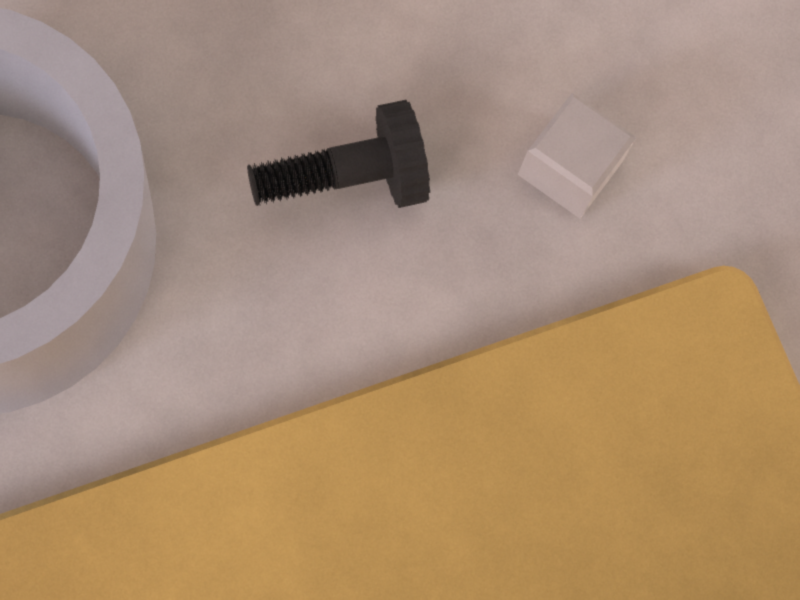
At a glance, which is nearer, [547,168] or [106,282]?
[106,282]

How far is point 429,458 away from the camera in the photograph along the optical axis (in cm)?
44.0

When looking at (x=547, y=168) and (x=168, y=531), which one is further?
(x=547, y=168)

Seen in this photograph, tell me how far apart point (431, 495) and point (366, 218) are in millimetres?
83

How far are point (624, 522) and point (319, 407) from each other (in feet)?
0.281

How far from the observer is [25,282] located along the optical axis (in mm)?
458

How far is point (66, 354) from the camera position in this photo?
42.3 centimetres

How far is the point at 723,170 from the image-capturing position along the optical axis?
48.3 cm

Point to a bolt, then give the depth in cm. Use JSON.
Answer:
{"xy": [355, 163], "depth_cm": 45.3}

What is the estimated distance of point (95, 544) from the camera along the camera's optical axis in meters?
0.428

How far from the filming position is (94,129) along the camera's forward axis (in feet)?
1.380

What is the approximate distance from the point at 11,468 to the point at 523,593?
0.139 meters

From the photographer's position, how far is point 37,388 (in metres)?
0.435

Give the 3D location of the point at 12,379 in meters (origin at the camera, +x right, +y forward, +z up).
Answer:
(-0.097, 0.419, -0.020)

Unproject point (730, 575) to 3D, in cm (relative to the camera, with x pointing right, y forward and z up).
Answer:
(8.6, 43.8, -7.2)

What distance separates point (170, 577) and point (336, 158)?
0.120 meters

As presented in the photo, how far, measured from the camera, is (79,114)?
0.429 metres

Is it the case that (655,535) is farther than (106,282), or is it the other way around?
(655,535)
